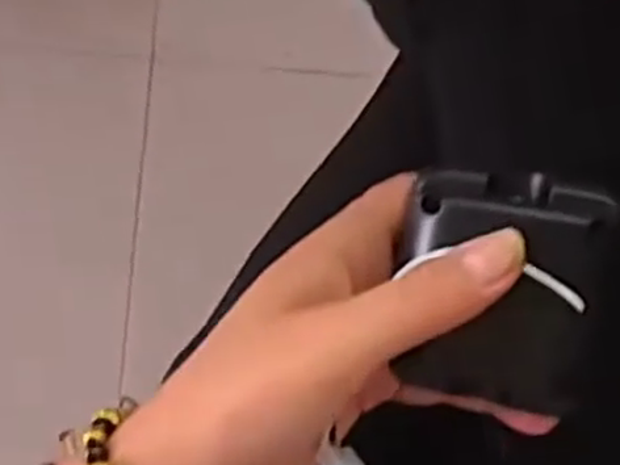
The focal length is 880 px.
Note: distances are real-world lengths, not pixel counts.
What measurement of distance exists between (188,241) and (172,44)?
223mm

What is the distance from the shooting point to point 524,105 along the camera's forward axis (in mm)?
377

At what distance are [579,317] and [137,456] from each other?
0.446 ft

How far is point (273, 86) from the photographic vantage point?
97.4 centimetres

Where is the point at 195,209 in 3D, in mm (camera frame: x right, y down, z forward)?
(-133, -27, 1012)

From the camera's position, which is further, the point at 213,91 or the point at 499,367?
the point at 213,91

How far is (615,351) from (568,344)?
139 millimetres

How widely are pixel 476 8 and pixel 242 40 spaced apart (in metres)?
0.601

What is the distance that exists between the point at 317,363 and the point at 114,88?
0.957 meters

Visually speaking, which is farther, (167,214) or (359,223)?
(167,214)

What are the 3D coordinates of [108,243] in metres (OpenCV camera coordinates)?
(-0.270, 0.015, 1.170)

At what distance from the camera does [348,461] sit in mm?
280

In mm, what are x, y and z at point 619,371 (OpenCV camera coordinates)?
(135, 60, 385)

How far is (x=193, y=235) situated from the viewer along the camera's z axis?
1014 millimetres

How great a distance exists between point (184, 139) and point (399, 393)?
2.379ft

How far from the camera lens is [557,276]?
10.05 inches

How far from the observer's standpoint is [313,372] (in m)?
0.247

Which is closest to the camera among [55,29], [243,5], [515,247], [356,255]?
[515,247]

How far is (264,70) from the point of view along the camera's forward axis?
965 millimetres

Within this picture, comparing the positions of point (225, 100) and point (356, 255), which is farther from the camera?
point (225, 100)

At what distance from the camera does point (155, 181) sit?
100.1cm

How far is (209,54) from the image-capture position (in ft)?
3.117

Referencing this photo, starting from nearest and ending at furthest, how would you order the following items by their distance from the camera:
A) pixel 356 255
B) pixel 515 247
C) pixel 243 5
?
pixel 515 247
pixel 356 255
pixel 243 5
